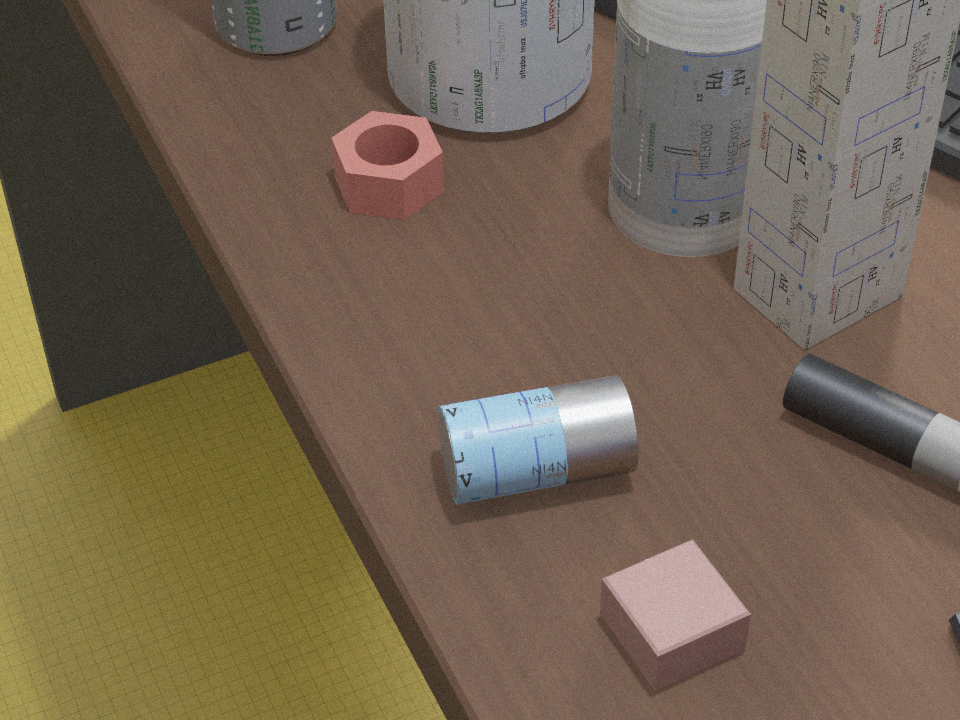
Am I right that the nut seen at <403, 161> is closer to the camera than the battery seen at <876, 418>, or not?
Answer:
No
Need the farther of the block seen at <674, 614> and the spot at pixel <527, 270> from the camera.
Answer:
The spot at pixel <527, 270>
What's nearer the camera in this picture, the spot at pixel <712, 27> or the spot at pixel <17, 681>?
Answer:
The spot at pixel <712, 27>
Give me the range from the camera to the spot at pixel <543, 191>.
Answer:
Around 29.1 inches
depth of the spot at pixel <870, 64>
Answer:
Around 23.3 inches
What's the camera's distance to the spot at pixel <433, 636>?
Answer:
Around 23.3 inches
I'm wondering how far the nut seen at <403, 161> is from the battery seen at <876, 418>.
Answer:
Around 8.9 inches
Quick one: depth of the spot at pixel <286, 11>?
Answer:
Around 30.8 inches
